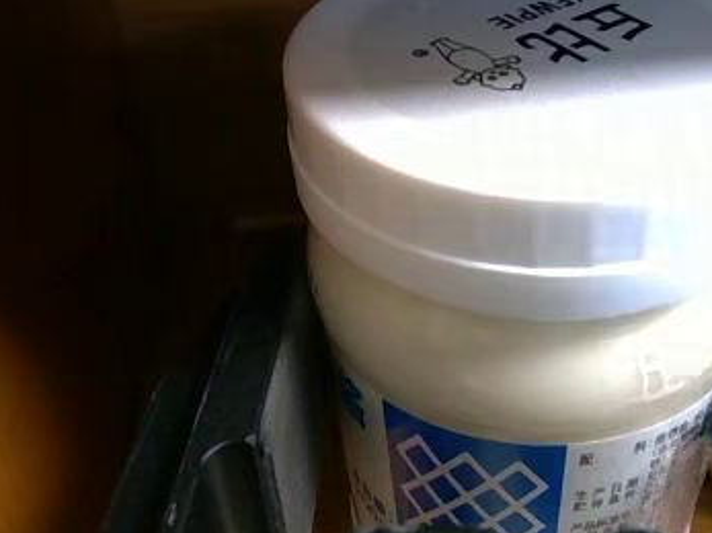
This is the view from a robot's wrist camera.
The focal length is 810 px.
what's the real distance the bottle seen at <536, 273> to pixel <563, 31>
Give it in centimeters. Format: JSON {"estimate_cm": 3.0}
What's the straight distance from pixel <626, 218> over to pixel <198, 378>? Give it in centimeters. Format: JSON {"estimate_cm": 4.3}
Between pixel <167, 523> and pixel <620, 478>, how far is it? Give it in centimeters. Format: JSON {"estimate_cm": 4.3}
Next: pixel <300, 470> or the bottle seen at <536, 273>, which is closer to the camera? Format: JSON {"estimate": "bottle seen at <536, 273>"}
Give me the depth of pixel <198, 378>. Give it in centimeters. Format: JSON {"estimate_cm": 7.9}
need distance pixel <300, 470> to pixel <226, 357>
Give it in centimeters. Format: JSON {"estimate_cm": 1.5}
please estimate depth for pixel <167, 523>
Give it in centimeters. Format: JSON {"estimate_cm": 6.7}
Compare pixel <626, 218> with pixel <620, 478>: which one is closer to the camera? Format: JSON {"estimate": "pixel <626, 218>"}
